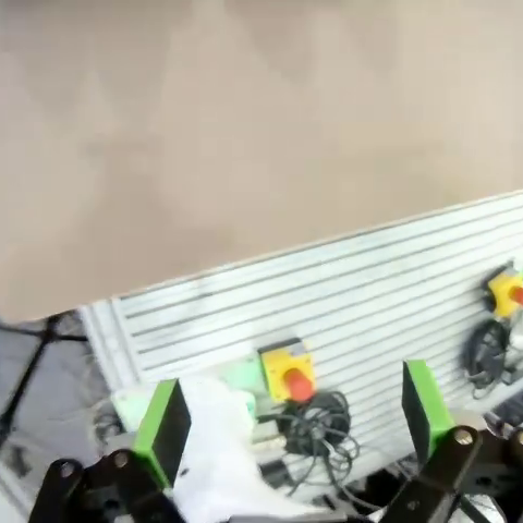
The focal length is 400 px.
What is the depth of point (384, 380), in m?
0.751
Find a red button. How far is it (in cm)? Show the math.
Position in the image: (300, 386)
Endpoints: (291, 370), (306, 400)
Size in pixels = sqrt((306 - 291)^2 + (400 - 370)^2) = 34 px
Physical size ≈ 5.1 cm
Depth = focal length * physical size / size in pixels = 400 * 5.1 / 34 = 60.0 cm
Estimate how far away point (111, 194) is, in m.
0.374
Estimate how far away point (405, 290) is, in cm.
70.7
